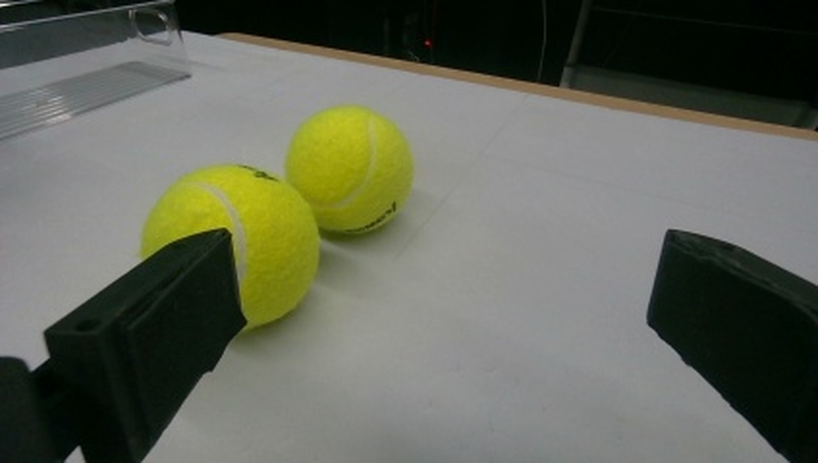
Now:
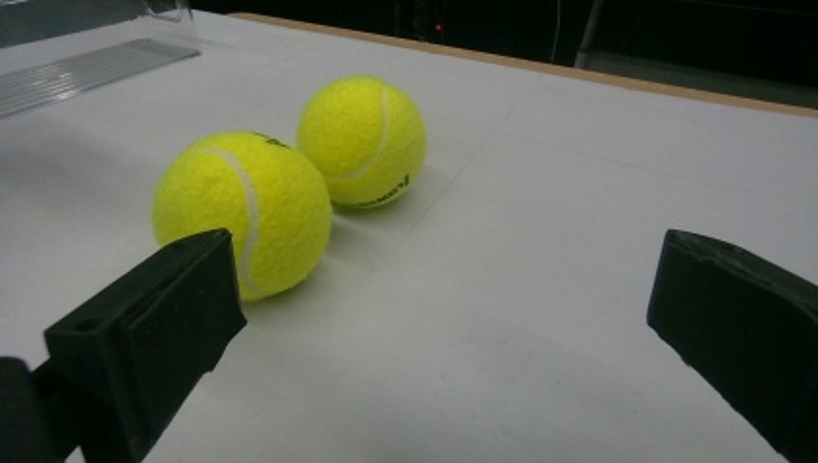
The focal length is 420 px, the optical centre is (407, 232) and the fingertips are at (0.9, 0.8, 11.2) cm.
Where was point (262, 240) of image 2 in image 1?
[251, 274]
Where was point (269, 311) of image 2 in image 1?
[258, 341]
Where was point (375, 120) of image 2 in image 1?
[362, 150]
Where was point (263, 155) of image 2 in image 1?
[251, 189]
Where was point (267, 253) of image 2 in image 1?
[255, 287]
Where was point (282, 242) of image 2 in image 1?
[270, 275]
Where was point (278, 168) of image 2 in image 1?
[266, 202]
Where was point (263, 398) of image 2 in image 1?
[252, 432]
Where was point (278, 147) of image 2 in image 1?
[266, 180]
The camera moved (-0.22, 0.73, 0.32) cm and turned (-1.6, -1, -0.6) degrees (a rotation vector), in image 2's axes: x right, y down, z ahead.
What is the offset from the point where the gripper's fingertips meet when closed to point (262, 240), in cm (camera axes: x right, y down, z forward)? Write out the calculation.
Match in image 1: (251, 274)
Lens distortion: small
Without the rotation = (251, 274) rotated by (1.6, 1, 0.6) degrees = (259, 260)
Shift in y = 260 - 240 = 20 px
Pixels from centre = 260 - 232 = 28 px
Depth = (focal length * move down - pixels from centre * move ahead) / shift = (420 * 0.73 - 28 * 0.32) / 20 = (306.6 - 8.96) / 20 = 297.64 / 20 = 14.9 cm
Right of the camera = (x - centre x) * depth / focal length = (262 - 407) * 14.9 / 420 = -5.1 cm
Down from the camera = (y - centre y) * depth / focal length = (240 - 232) * 14.9 / 420 = 0.3 cm
Offset = (right, down, depth) - fingertips = (-5.1, 0.3, 14.9) - (0.9, 0.8, 11.2) = (-6.0, -0.5, 3.7) cm
Between the fingers? no
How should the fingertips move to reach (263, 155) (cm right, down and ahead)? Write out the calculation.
Match in image 1: (251, 189)
Lens distortion: small
Without the rotation = (251, 189) rotated by (1.6, 1, 0.6) degrees = (259, 176)
Shift in y = 176 - 155 = 21 px
Pixels from centre = 176 - 232 = -56 px
Depth = (focal length * move down - pixels from centre * move ahead) / shift = (420 * 0.73 - (-56) * 0.32) / 21 = (306.6 - (-17.92)) / 21 = 324.52 / 21 = 15.5 cm
Right of the camera = (x - centre x) * depth / focal length = (263 - 407) * 15.5 / 420 = -5.3 cm
Down from the camera = (y - centre y) * depth / focal length = (155 - 232) * 15.5 / 420 = -2.8 cm
Offset = (right, down, depth) - fingertips = (-5.3, -2.8, 15.5) - (0.9, 0.8, 11.2) = (-6.2, -3.6, 4.3) cm
Between the fingers? no
